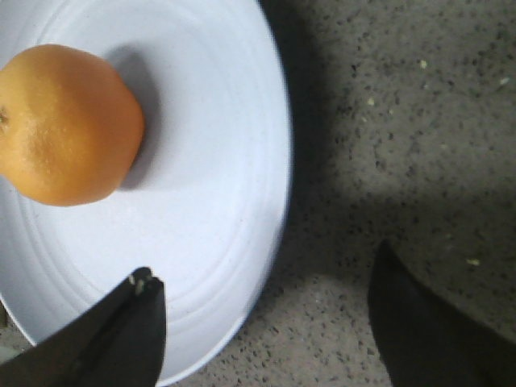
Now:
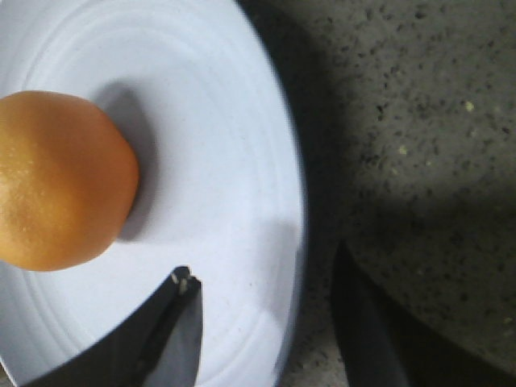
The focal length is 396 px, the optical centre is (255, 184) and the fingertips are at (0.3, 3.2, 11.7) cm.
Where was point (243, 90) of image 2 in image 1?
[241, 50]
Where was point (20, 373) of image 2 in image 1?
[22, 316]
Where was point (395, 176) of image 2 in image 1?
[364, 123]
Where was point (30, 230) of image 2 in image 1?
[51, 162]
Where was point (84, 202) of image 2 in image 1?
[98, 143]
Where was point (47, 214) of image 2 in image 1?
[67, 148]
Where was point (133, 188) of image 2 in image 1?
[140, 136]
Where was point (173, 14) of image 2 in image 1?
out of view
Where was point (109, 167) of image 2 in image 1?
[121, 114]
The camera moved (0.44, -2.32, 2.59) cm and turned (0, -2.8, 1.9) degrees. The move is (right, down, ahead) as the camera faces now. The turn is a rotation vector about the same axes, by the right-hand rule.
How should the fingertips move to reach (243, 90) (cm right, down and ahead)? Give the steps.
Same point in image 1: (241, 50)
Lens distortion: small
Without the rotation = (241, 50) rotated by (0, 2.8, -1.9) degrees = (256, 50)
Shift in y = 50 − 90 = -40 px
Pixels from centre = 50 − 184 = -134 px
Depth = (focal length × move down − pixels from centre × move ahead) ÷ shift = (396 × (-2.32) − (-134) × 2.59) ÷ (-40) = (-918.72 − (-347.06)) ÷ (-40) = -571.66 ÷ (-40) = 14.3 cm
Right of the camera = (x − centre x) × depth ÷ focal length = (243 − 255) × 14.3 ÷ 396 = -0.4 cm
Down from the camera = (y − centre y) × depth ÷ focal length = (90 − 184) × 14.3 ÷ 396 = -3.4 cm
From the fingertips = (right, down, depth) − fingertips = (-0.4, -3.4, 14.3) − (0.3, 3.2, 11.7) = (-0.7, -6.6, 2.6) cm
Would the fingertips close on that exact spot? no
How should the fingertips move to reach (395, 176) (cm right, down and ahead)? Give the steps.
Same point in image 1: (364, 123)
Lens distortion: small
Without the rotation = (364, 123) rotated by (0, 2.8, -1.9) degrees = (383, 118)
Shift in y = 118 − 176 = -58 px
Pixels from centre = 118 − 184 = -66 px
Depth = (focal length × move down − pixels from centre × move ahead) ÷ shift = (396 × (-2.32) − (-66) × 2.59) ÷ (-58) = (-918.72 − (-170.94)) ÷ (-58) = -747.78 ÷ (-58) = 12.9 cm
Right of the camera = (x − centre x) × depth ÷ focal length = (395 − 255) × 12.9 ÷ 396 = 4.6 cm
Down from the camera = (y − centre y) × depth ÷ focal length = (176 − 184) × 12.9 ÷ 396 = -0.3 cm
From the fingertips = (right, down, depth) − fingertips = (4.6, -0.3, 12.9) − (0.3, 3.2, 11.7) = (4.3, -3.5, 1.2) cm
Would the fingertips close on that exact spot? no
